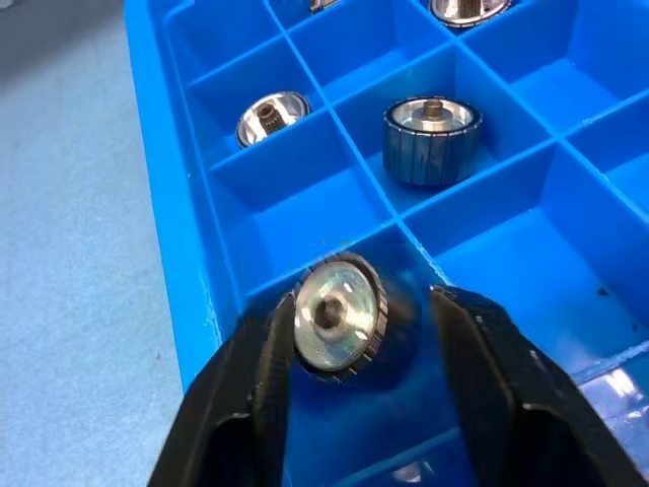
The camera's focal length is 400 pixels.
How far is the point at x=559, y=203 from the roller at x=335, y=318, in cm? 8.3 centimetres.
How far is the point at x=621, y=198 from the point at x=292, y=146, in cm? 10.6 centimetres.
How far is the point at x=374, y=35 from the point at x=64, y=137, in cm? 20.7 centimetres.
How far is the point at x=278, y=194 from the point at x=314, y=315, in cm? 7.1 centimetres.
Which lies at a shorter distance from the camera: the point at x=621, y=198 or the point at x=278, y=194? The point at x=621, y=198.
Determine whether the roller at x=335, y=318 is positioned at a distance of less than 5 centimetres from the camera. No.
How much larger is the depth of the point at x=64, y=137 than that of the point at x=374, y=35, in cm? 7.1 centimetres.
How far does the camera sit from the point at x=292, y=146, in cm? 15.4 centimetres.
